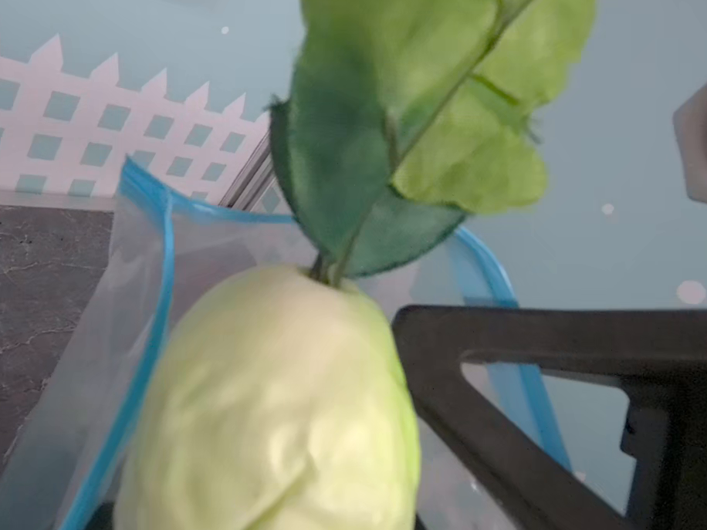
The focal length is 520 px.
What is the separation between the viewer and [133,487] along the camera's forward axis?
0.070m

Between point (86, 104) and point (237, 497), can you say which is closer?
point (237, 497)

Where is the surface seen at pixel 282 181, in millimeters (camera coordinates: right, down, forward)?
(-12, -13, 84)

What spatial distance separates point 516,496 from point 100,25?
0.481 meters

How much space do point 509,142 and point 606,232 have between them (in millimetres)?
484

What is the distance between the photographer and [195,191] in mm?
690

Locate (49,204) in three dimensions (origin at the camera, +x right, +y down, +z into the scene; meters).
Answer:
(-0.327, -0.061, 0.502)

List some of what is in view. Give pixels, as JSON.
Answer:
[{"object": "zipper", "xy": [165, 306]}]

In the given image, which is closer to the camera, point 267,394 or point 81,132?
point 267,394

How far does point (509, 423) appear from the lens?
0.362 ft

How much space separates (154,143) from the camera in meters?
0.577

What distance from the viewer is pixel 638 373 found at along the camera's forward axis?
122mm

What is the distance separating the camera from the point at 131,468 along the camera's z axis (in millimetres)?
71

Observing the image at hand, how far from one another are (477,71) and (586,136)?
499mm

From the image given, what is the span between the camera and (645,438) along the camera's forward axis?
5.33 inches

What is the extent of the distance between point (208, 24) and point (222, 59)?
0.162 ft

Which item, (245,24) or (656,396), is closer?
(656,396)

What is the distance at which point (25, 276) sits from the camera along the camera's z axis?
1.369 ft
